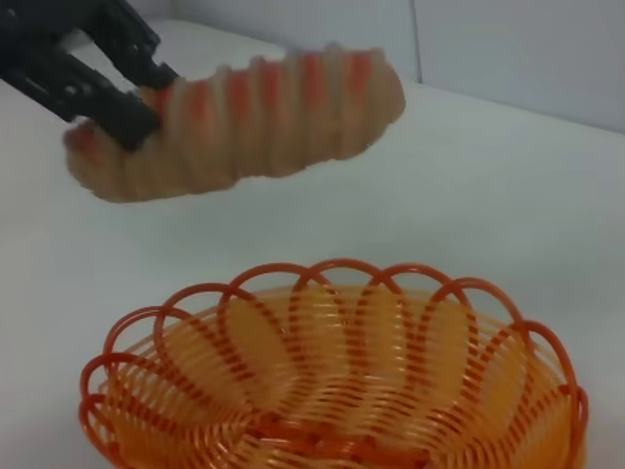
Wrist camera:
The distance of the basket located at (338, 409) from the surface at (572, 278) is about 14.2 centimetres.
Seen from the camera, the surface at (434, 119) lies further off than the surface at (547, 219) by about 14.3 centimetres.
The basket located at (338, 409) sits 35.7 centimetres from the camera.
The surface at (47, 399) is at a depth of 41.5 centimetres.
